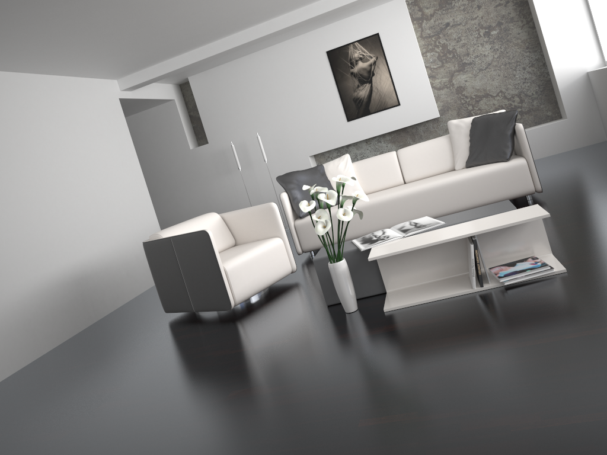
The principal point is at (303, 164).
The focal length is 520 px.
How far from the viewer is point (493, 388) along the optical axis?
6.02ft

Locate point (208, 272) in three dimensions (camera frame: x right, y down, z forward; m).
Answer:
(-0.69, 0.78, 3.78)

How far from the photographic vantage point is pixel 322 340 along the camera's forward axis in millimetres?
2775

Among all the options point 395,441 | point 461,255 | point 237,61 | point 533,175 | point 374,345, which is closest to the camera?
point 395,441

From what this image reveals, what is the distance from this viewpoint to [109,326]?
4.66 meters

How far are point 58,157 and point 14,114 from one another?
1.93ft

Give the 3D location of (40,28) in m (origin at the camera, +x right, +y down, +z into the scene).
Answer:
(-2.04, -1.06, 4.05)

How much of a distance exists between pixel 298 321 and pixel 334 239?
1.67 m

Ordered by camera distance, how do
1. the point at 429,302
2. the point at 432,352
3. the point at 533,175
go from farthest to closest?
the point at 533,175 > the point at 429,302 > the point at 432,352

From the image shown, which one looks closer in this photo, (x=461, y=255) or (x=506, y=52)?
(x=461, y=255)

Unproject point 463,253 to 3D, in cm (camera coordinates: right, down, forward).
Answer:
(94, 52, 306)

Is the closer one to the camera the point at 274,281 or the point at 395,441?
the point at 395,441

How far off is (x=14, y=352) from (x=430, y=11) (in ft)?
19.8

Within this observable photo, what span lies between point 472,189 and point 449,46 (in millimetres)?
3083

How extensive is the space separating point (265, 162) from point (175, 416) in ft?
17.2

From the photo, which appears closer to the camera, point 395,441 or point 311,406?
point 395,441

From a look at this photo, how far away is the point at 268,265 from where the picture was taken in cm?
405

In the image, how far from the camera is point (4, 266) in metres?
4.24

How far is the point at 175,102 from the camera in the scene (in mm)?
7771

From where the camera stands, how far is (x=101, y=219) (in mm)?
5505

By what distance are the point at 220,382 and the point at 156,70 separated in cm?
453

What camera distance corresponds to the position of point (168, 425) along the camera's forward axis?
2.34 m

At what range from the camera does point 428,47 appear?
23.1 feet
